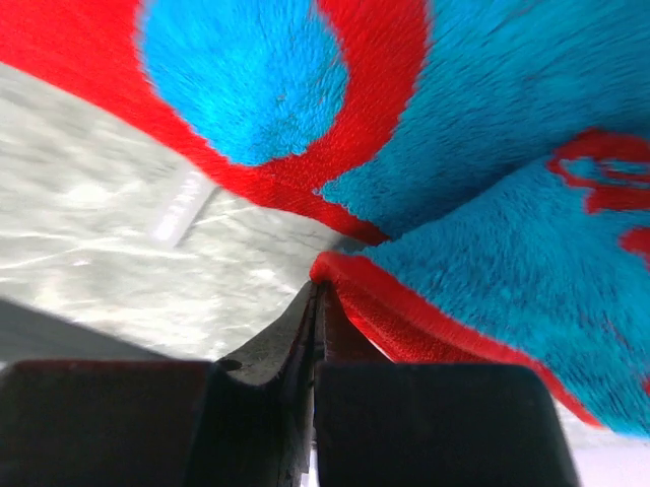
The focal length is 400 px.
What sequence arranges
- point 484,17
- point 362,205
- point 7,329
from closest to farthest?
point 484,17 → point 362,205 → point 7,329

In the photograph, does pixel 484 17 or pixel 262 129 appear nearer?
pixel 484 17

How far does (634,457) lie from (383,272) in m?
0.384

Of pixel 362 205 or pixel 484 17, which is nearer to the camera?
pixel 484 17

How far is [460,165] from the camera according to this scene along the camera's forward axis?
0.333 ft

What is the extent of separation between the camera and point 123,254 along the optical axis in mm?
157

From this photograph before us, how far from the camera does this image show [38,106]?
10.2cm

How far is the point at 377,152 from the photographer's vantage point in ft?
0.336

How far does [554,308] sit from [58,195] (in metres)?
0.150

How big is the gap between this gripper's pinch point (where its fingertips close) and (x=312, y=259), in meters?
0.012

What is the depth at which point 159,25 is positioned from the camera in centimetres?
8.1

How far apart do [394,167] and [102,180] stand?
0.090 meters

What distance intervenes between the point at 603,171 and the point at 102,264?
0.176 m

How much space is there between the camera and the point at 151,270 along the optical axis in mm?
165

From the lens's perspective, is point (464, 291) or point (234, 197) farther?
point (234, 197)

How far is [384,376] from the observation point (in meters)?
0.033

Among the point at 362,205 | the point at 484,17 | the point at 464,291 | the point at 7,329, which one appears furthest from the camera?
the point at 7,329

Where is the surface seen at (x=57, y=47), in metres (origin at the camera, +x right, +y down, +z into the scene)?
(-0.061, -0.043, 0.088)

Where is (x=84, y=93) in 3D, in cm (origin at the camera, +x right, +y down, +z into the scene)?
(-6.1, -3.6, 9.7)

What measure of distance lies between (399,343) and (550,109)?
70mm

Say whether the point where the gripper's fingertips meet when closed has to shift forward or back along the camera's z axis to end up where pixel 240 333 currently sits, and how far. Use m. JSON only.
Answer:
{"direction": "forward", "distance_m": 0.059}

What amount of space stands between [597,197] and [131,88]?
11.0 centimetres

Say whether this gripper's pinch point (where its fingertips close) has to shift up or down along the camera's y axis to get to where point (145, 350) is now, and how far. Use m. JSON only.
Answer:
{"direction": "down", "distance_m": 0.049}

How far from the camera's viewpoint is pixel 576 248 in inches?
3.41

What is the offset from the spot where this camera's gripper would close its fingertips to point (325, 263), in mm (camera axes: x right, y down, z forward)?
(3, -11, -22)

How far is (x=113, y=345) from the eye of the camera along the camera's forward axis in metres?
0.241

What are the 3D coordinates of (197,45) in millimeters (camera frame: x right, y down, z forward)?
(-29, -42, 84)
